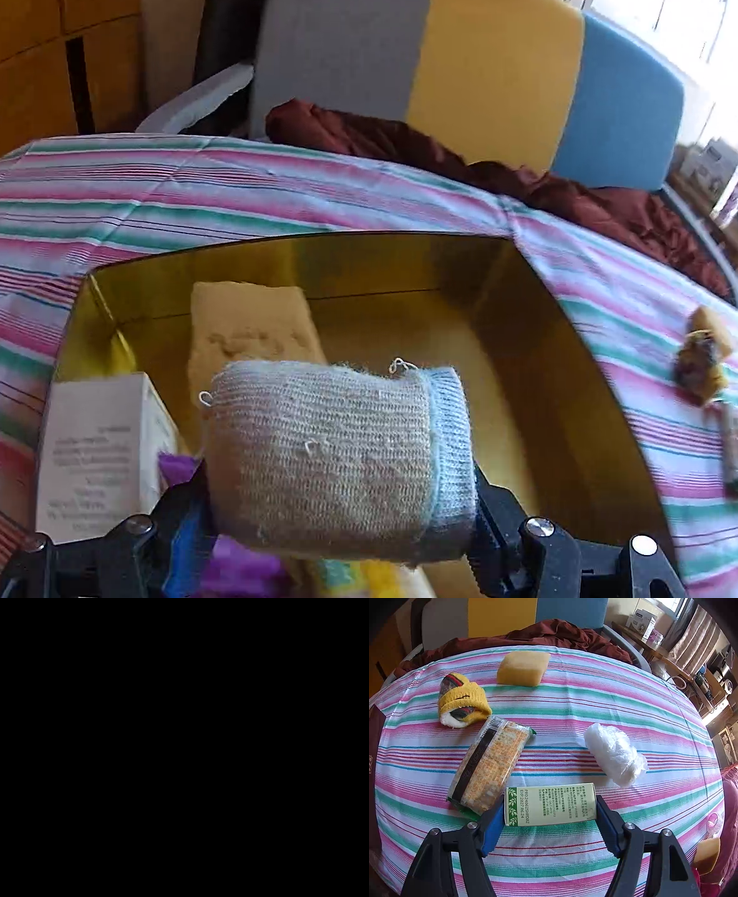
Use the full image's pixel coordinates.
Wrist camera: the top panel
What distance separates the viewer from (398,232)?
227 millimetres

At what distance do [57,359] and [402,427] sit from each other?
0.508 feet

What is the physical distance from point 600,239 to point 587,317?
17.6cm

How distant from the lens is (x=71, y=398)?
4.64 inches

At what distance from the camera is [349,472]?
8.0 centimetres

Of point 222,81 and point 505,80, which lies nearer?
point 222,81

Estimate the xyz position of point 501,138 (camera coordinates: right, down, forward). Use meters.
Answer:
(0.316, -0.389, 0.816)

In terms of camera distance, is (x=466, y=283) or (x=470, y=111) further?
(x=470, y=111)

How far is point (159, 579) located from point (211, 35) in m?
1.08

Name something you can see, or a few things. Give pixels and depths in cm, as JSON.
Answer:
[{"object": "sponge", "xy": [247, 323], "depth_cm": 18.5}, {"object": "gold box", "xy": [577, 349], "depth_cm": 19.4}, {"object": "rolled sock", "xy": [334, 461], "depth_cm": 8.1}]

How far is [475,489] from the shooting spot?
0.273 ft

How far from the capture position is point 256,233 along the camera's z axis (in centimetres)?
28.8

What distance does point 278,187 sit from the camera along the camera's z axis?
0.34 meters

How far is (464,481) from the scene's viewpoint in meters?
0.08

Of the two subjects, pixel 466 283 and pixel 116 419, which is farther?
pixel 466 283

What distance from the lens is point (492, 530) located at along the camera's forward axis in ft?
0.24

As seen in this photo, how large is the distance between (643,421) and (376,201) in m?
0.29

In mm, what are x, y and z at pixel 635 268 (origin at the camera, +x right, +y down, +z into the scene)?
(327, -48, 387)
